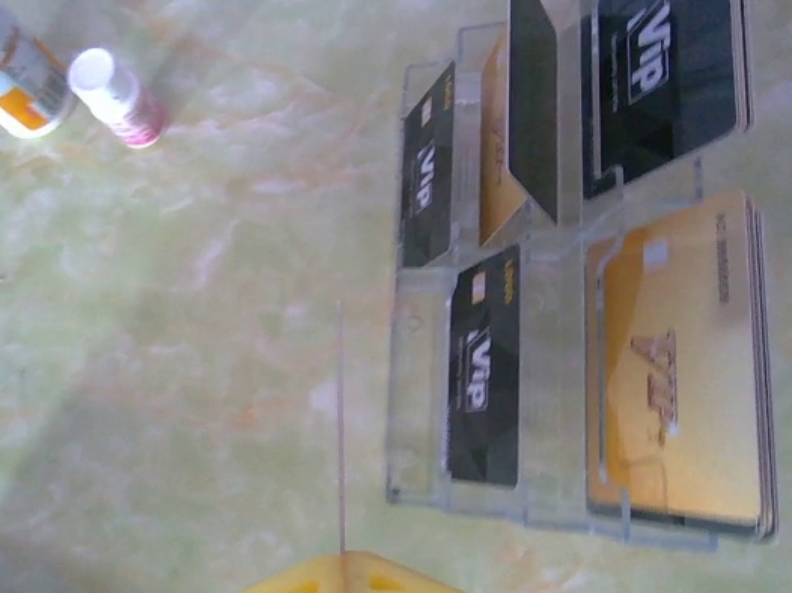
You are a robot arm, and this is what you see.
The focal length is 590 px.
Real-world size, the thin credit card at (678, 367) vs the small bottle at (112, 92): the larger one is the thin credit card.
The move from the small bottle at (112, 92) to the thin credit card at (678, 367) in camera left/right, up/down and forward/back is 21 cm right, 13 cm down and 12 cm back.
